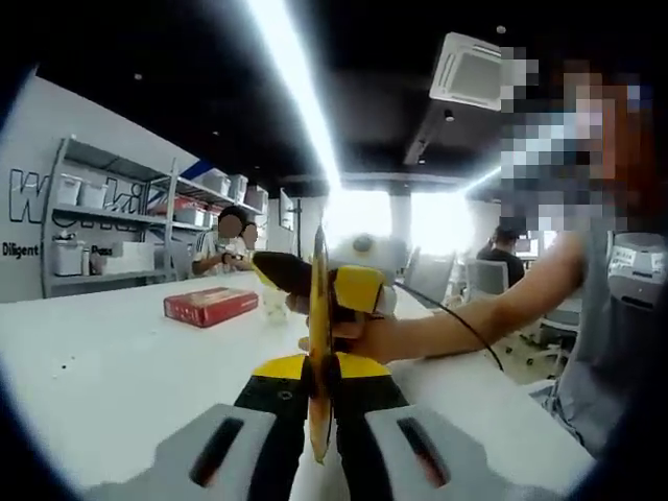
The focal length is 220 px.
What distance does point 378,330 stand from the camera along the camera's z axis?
0.759 feet

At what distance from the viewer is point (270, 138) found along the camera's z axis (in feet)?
10.343

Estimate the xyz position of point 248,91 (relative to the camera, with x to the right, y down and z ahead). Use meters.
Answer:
(-0.936, -1.902, 1.952)

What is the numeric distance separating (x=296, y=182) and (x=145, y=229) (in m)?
3.512

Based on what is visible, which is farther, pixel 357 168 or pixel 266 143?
pixel 357 168

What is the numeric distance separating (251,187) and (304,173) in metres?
1.213

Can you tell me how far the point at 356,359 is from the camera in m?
0.100

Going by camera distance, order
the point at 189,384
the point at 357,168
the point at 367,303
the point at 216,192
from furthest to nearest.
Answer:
the point at 357,168, the point at 216,192, the point at 189,384, the point at 367,303

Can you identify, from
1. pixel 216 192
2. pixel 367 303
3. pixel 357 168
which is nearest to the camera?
pixel 367 303

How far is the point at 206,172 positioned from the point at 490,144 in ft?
16.626

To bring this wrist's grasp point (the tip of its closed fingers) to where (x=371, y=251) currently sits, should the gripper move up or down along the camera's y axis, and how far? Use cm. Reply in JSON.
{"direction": "up", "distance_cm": 5.3}

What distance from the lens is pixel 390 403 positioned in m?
0.063

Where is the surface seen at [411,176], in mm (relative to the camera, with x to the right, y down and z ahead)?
(1781, -1630, 4288)

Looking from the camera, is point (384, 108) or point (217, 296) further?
point (384, 108)

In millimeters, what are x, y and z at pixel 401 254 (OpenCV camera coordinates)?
(79, 1, 230)

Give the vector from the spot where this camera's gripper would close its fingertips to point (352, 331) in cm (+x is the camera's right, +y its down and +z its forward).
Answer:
(2.7, 2.9, 8.8)

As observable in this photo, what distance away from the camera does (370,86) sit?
6.516 ft

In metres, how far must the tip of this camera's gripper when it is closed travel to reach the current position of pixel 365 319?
0.110

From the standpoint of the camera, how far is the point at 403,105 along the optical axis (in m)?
2.283

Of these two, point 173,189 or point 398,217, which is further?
point 398,217

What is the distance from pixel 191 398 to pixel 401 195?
17.324 feet

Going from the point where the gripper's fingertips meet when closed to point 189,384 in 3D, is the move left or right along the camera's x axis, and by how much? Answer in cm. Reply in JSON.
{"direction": "left", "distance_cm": 17.1}

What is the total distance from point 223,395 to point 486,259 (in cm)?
193.2

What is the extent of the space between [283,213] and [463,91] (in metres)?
2.329

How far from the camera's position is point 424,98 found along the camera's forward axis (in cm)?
204.2

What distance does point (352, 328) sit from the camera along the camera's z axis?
0.211 metres

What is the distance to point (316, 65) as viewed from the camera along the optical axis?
1677 mm
